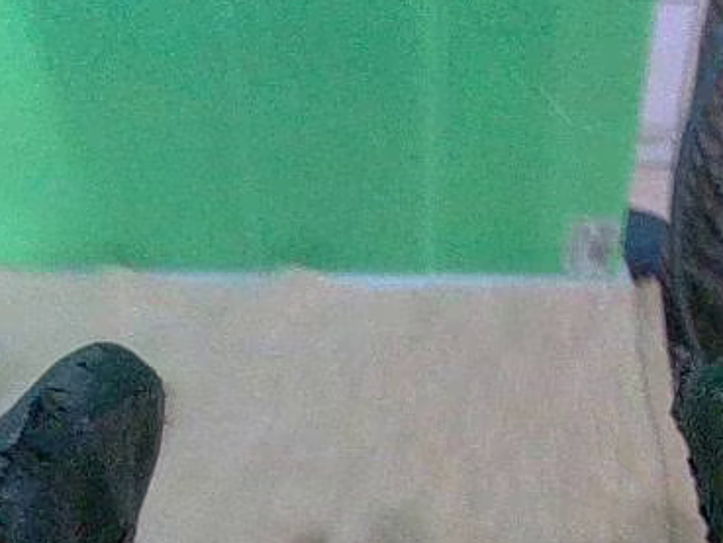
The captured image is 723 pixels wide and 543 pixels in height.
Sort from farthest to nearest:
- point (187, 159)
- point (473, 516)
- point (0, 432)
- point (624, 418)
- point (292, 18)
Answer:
1. point (187, 159)
2. point (292, 18)
3. point (624, 418)
4. point (473, 516)
5. point (0, 432)

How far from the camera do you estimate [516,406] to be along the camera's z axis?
0.942ft

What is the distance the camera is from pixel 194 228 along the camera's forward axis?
386 mm

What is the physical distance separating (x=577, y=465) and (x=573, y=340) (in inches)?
2.84

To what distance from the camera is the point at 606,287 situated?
350 mm

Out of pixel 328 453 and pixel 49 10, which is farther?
pixel 49 10

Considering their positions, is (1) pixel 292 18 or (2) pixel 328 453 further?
(1) pixel 292 18

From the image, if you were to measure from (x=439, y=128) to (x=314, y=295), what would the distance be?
0.307ft

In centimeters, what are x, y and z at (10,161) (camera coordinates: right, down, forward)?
(-16.7, -5.2, 38.4)

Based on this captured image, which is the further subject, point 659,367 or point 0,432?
point 659,367

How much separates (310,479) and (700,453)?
186 millimetres

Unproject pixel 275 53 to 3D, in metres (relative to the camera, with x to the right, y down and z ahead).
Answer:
(-0.036, -0.089, 0.335)

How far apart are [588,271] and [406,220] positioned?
0.283ft

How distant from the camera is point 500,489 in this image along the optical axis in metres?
0.25

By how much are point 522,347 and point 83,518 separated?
10.23 inches

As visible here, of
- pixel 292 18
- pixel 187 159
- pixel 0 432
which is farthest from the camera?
pixel 187 159

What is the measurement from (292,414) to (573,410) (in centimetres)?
10.3

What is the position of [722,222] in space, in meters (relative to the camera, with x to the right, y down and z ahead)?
(0.197, -0.026, 0.434)

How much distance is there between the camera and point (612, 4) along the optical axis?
30.3cm

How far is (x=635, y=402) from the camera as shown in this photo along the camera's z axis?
28.2 cm

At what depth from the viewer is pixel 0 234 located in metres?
0.41

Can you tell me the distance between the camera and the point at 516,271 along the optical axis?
0.37m

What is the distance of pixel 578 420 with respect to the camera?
0.911 ft
